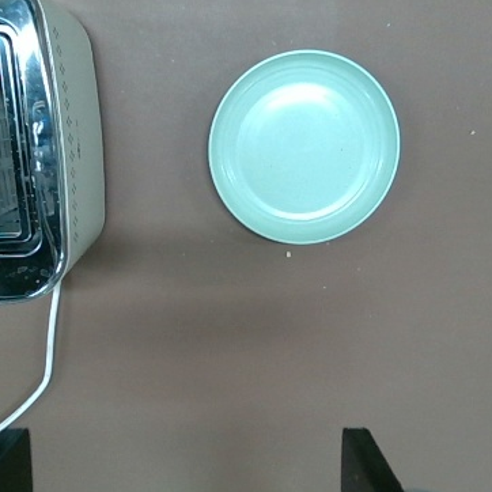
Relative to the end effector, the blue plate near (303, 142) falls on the right.
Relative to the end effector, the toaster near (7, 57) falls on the left.
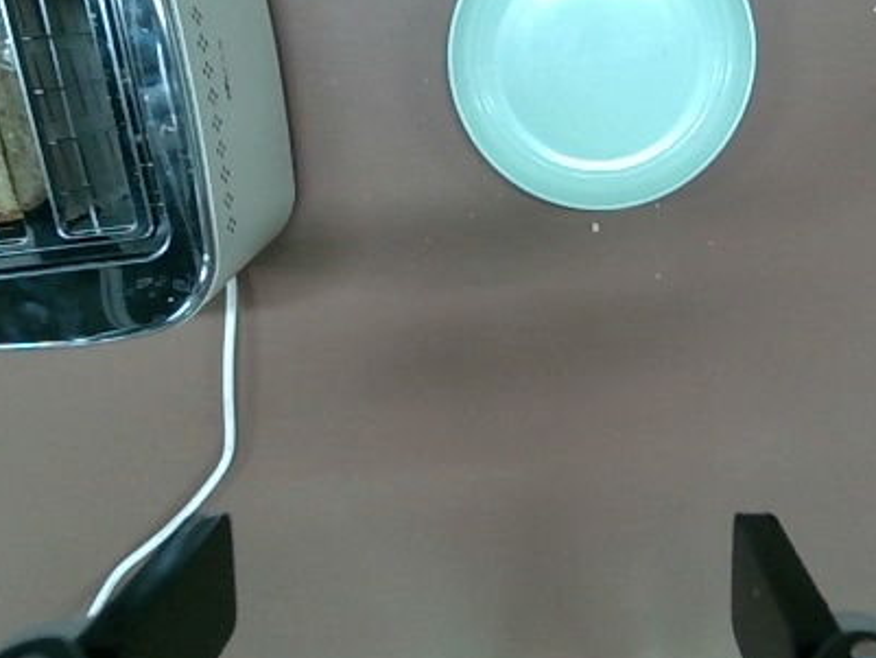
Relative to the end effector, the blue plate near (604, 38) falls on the right.
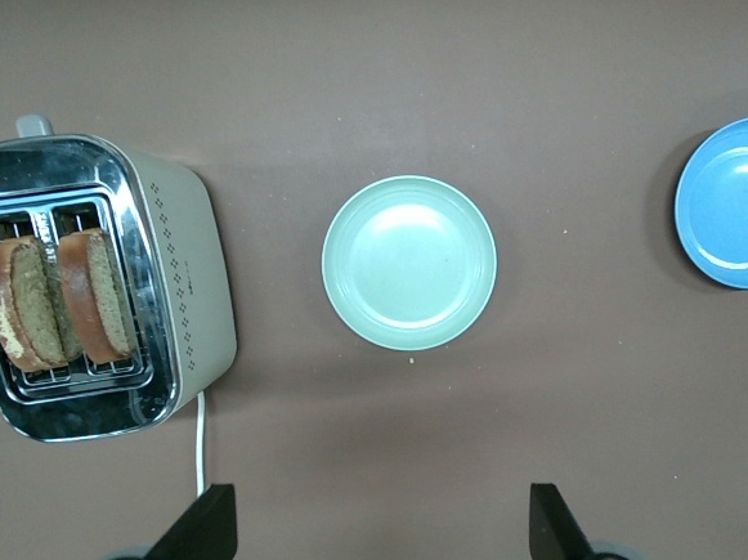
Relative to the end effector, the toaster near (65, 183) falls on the left.
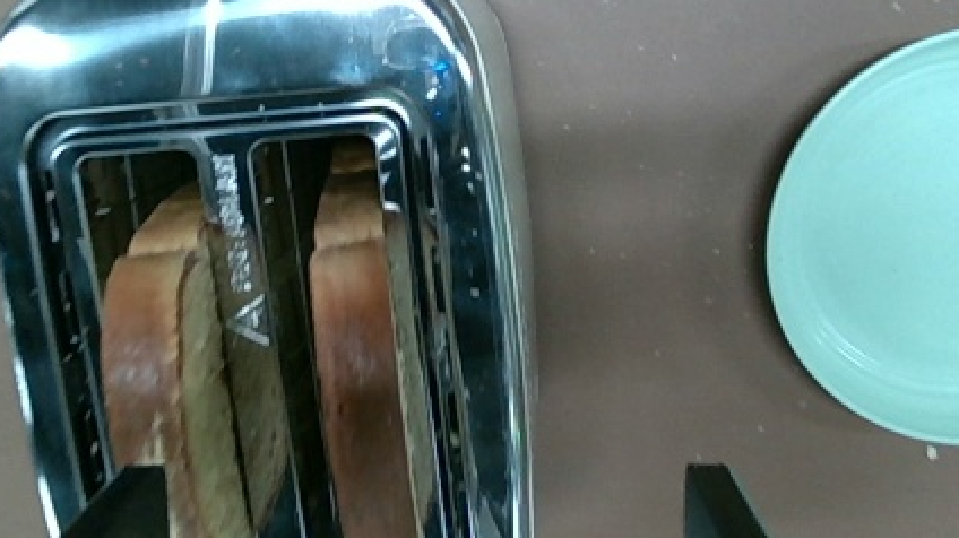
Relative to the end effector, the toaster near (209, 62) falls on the left.
